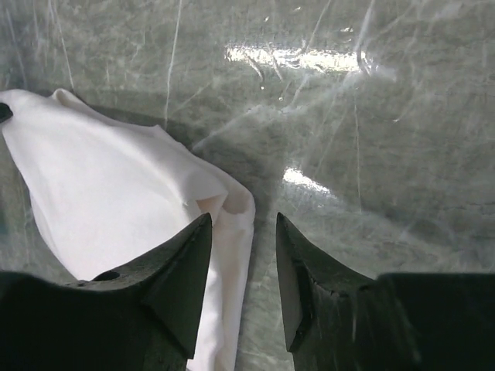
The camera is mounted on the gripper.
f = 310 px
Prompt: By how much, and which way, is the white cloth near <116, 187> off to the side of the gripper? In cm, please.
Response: Roughly 10.0cm to the left for the white cloth near <116, 187>.

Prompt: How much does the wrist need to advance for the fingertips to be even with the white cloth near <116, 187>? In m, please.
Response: Approximately 0.064m.

